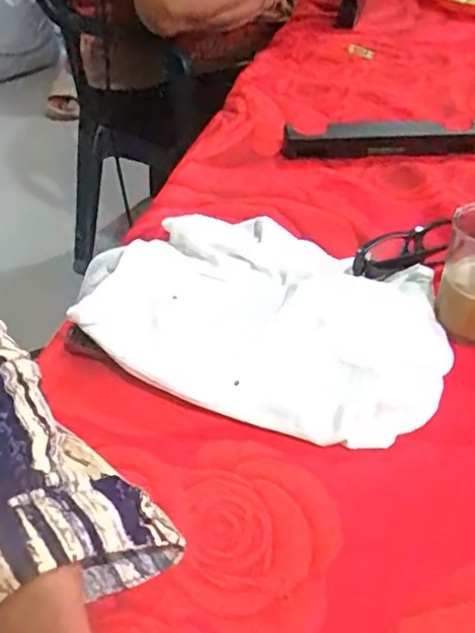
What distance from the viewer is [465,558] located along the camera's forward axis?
0.294m

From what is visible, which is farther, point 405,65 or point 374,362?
point 405,65

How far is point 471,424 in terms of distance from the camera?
1.174 ft

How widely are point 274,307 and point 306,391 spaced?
68 mm

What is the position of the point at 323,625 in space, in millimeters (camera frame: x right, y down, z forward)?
(38, 136, 277)

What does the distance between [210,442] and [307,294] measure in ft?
0.372

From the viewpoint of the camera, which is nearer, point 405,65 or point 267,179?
point 267,179

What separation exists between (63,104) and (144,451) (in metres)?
1.654

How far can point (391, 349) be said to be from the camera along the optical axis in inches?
14.51

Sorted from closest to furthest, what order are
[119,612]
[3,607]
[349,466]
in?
[3,607], [119,612], [349,466]

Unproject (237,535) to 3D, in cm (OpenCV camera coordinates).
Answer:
(0.0, 10.7, 31.0)

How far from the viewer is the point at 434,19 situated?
0.907 metres

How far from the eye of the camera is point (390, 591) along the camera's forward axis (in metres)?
0.286

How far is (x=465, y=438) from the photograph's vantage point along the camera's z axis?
13.83 inches

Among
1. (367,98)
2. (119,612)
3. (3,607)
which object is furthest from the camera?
(367,98)

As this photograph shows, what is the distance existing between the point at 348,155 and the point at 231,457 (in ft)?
1.228

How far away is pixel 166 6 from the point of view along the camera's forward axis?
2.597ft

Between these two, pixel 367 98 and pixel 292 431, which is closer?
pixel 292 431

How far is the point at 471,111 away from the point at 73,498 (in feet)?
2.003

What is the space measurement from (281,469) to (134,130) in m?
0.818

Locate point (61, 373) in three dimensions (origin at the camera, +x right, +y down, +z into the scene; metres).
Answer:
(-0.110, 0.036, 0.407)

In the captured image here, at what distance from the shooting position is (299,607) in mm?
283

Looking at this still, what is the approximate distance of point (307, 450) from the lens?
0.349 metres
